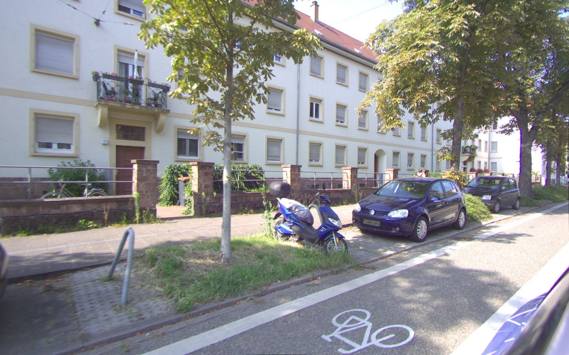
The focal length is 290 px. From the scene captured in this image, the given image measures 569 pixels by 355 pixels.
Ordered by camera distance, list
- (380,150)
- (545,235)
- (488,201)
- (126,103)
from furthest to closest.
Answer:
1. (380,150)
2. (126,103)
3. (488,201)
4. (545,235)

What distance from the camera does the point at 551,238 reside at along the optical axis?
23.5ft

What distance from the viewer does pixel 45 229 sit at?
635cm

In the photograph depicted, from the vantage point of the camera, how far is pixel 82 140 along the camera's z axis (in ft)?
38.9

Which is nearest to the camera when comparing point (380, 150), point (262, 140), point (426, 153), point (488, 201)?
point (488, 201)

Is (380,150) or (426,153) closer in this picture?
(380,150)

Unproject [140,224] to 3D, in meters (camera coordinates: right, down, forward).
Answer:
(-3.51, 1.22, 7.33)

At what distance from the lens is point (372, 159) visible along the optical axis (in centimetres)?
2467

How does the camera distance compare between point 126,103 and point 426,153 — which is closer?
point 126,103

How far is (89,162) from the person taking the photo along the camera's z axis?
12024 mm

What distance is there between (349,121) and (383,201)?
16167mm

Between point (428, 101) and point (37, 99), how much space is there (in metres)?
14.3

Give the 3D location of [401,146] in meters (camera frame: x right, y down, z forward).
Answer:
(11.36, -2.53, 27.60)

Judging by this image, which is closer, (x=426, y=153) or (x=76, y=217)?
(x=76, y=217)

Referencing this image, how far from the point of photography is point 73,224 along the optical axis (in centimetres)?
667

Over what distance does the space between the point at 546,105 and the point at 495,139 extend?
3134cm

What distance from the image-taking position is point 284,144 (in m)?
18.5

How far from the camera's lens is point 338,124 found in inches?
860

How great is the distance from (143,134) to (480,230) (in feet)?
44.1

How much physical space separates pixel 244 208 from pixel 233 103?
503 centimetres

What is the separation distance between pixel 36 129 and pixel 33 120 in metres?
0.32

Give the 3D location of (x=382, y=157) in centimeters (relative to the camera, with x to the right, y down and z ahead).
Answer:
(905, -140, 2624)

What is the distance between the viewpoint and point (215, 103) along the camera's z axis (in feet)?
16.0
